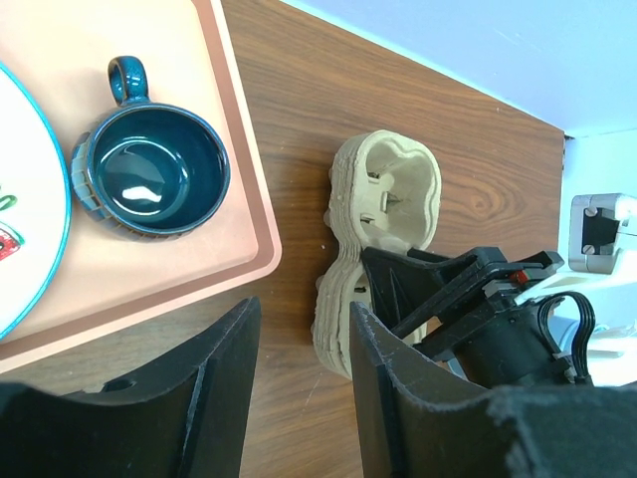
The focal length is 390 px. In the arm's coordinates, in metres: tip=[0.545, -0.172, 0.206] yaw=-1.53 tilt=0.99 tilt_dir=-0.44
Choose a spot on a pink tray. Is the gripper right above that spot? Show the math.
Pink tray: at (113, 283)
Spot straight below the gripper: (178, 273)
Error right in the image ≈ -0.043 m
Error up in the image ≈ -0.004 m
Image right, in the arm's axes = (cos(yaw), sin(yaw)) = (cos(-1.53), sin(-1.53)) = (0.041, -0.999)
Image up, in the arm's axes = (-sin(yaw), cos(yaw)) = (0.999, 0.041)
Move = error right · image right + error up · image up = -0.043 · (0.041, -0.999) + (-0.004) · (0.999, 0.041) = (-0.006, 0.043) m
New position = tip + move = (0.545, -0.172) + (-0.006, 0.043) = (0.539, -0.129) m
Length of the move = √((-0.006)² + 0.043²) = 0.043 m
Lined up (within 0.02 m)? 0.043 ≥ 0.02, so no
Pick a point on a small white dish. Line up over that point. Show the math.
Small white dish: at (34, 179)
Spot straight below the gripper: (178, 273)
Error right in the image ≈ -0.087 m
Error up in the image ≈ 0.060 m
Image right, in the arm's axes = (cos(yaw), sin(yaw)) = (cos(-1.53), sin(-1.53)) = (0.041, -0.999)
Image up, in the arm's axes = (-sin(yaw), cos(yaw)) = (0.999, 0.041)
Move = error right · image right + error up · image up = -0.087 · (0.041, -0.999) + 0.060 · (0.999, 0.041) = (0.056, 0.089) m
New position = tip + move = (0.545, -0.172) + (0.056, 0.089) = (0.601, -0.083) m
Length of the move = √(0.056² + 0.089²) = 0.105 m
Lined up before moving (within 0.02 m)? 0.105 ≥ 0.02, so no
